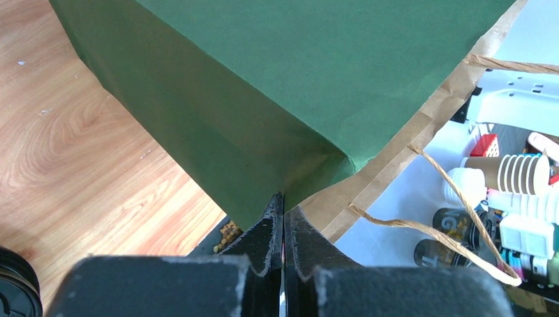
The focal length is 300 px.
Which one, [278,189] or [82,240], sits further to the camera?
[82,240]

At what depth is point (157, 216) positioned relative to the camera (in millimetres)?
324

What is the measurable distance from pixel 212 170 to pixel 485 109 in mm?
399

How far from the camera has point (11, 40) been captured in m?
0.245

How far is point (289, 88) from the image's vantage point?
0.370 feet

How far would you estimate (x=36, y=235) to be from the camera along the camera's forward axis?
0.265m

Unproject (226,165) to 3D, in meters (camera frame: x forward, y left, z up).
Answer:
(0.169, 0.029, -0.004)

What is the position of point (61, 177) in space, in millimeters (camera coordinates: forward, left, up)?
(271, 195, -17)

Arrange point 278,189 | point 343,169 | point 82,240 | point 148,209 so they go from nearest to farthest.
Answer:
point 343,169 < point 278,189 < point 82,240 < point 148,209

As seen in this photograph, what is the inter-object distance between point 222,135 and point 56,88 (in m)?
0.203

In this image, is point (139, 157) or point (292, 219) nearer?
point (292, 219)

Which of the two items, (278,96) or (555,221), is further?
(555,221)

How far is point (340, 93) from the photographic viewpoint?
0.111m

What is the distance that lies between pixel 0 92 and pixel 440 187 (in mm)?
762

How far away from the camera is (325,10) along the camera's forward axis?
122 mm

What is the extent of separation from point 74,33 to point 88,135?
0.089 metres

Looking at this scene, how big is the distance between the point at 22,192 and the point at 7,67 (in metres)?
0.102

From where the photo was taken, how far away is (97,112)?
284 mm

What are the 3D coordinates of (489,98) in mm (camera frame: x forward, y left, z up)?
(394, -281, 81)

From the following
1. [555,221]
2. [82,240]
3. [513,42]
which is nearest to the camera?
[82,240]

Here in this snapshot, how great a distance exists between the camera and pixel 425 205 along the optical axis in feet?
2.169

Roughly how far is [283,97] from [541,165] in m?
0.758

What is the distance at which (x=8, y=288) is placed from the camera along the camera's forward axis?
0.691 feet
